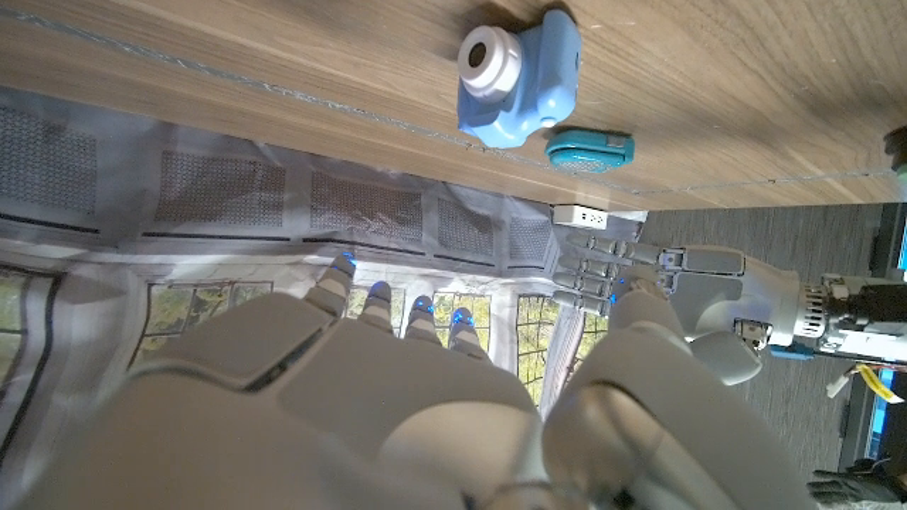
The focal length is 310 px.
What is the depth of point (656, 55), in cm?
20.2
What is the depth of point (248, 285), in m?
0.491
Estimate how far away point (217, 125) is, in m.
0.452
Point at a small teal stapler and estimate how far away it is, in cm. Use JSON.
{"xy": [591, 146], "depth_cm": 32.4}
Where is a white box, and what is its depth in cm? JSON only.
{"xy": [587, 217], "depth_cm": 84.9}
